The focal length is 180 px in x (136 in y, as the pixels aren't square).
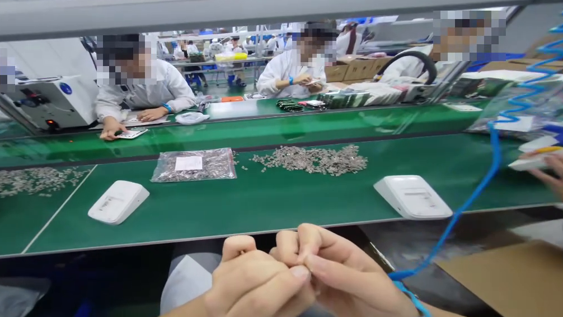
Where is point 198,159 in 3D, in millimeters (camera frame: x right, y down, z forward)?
(-259, 1, 507)

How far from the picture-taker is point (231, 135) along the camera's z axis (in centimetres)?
135.0

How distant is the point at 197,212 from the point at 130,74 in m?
0.909

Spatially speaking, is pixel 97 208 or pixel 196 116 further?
pixel 196 116

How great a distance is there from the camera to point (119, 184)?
1.164ft

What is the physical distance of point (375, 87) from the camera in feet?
3.940

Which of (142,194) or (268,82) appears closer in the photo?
(142,194)

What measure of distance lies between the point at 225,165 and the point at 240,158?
0.080 m

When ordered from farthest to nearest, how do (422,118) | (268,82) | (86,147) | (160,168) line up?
(422,118)
(268,82)
(86,147)
(160,168)

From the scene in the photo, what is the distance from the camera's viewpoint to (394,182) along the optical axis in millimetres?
522

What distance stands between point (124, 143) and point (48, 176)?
1.273 ft

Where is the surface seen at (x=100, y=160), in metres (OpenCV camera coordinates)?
(-1.154, 0.016, 0.853)

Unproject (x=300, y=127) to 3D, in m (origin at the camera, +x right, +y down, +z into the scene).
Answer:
(0.122, -0.318, 1.465)

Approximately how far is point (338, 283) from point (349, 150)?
55.0cm

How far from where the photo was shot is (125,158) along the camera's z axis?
999mm

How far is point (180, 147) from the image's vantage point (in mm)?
1361

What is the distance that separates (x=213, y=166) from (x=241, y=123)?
85.9cm

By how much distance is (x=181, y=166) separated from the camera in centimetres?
46.8

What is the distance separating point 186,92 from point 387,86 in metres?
1.126

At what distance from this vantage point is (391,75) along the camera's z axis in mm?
1460

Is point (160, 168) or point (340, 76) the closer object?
point (160, 168)

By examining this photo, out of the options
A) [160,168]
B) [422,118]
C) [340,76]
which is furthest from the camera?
[340,76]

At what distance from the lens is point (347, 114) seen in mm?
1367
